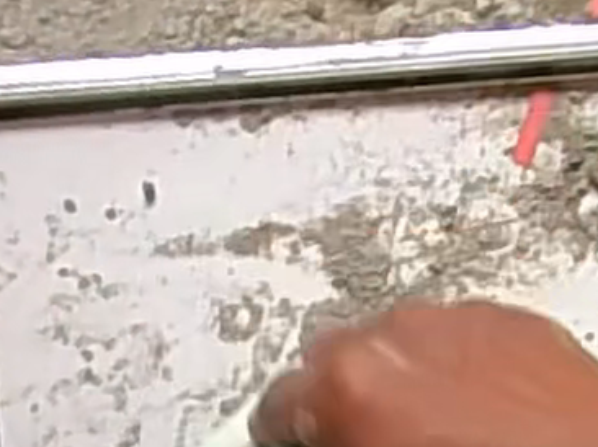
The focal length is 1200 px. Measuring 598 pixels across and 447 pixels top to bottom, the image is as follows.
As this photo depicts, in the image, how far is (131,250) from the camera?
53.3 centimetres

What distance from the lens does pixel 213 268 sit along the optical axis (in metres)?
0.534

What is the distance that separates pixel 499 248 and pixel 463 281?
0.074ft

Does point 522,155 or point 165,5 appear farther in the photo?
point 165,5

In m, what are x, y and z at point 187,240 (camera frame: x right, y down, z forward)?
(-0.049, 0.008, 0.535)

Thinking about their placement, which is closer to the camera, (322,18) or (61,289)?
(61,289)

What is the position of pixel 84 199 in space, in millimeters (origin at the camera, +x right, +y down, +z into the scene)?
(-94, -10, 536)

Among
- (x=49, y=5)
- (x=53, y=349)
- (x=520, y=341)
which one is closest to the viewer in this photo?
(x=520, y=341)

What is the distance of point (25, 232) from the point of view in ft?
1.750

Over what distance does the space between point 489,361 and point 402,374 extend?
0.080 feet

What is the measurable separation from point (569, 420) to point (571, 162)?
261 millimetres

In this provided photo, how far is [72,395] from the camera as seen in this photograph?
524 millimetres

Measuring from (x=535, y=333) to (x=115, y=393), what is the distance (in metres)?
0.239

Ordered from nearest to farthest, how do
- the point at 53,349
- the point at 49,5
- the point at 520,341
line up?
the point at 520,341, the point at 53,349, the point at 49,5

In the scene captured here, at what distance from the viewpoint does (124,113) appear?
54.4 cm

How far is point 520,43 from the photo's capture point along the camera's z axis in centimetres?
53.5

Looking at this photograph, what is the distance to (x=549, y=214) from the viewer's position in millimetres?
543

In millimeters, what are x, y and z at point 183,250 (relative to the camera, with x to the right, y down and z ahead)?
(-51, 12, 535)

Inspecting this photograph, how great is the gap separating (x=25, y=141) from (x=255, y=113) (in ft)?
0.332

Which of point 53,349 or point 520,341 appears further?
point 53,349

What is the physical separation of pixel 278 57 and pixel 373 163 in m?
0.063

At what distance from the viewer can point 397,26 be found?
62.8 centimetres

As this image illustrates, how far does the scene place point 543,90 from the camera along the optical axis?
0.551 metres
